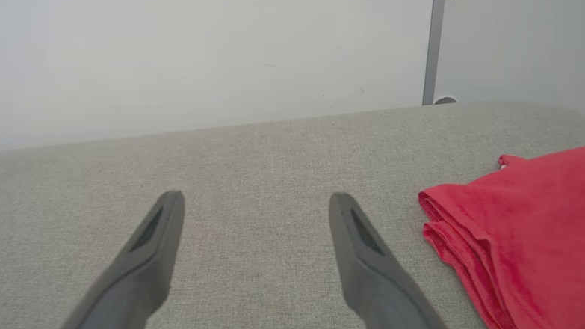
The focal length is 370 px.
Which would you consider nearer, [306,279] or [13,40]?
[306,279]

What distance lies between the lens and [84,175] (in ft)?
1.284

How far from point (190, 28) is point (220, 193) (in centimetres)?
34.2

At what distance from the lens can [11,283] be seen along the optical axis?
10.72 inches

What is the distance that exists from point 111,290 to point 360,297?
5.2cm

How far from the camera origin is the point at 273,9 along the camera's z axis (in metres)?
0.551

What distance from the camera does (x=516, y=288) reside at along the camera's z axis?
0.229 m

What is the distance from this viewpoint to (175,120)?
651mm

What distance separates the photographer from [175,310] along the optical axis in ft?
0.811

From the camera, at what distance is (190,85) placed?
2.020 ft

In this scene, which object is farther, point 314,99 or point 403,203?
point 314,99

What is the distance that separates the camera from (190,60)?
0.591m

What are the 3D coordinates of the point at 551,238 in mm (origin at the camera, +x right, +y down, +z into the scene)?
(160, 45, 248)

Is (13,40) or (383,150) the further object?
(13,40)

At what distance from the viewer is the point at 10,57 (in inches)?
22.51

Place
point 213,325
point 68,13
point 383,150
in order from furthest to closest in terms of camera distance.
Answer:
point 68,13, point 383,150, point 213,325

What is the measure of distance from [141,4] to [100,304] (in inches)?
22.60

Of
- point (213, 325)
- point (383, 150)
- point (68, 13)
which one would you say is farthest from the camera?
point (68, 13)

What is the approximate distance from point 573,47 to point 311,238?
23.06 inches

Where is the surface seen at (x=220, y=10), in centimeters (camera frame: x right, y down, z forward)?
(-11.1, -23.9, 54.7)

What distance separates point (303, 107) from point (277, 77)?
2.84 inches

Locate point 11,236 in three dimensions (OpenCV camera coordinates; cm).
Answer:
(-25.6, 6.7, 31.4)

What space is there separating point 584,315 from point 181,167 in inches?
12.93
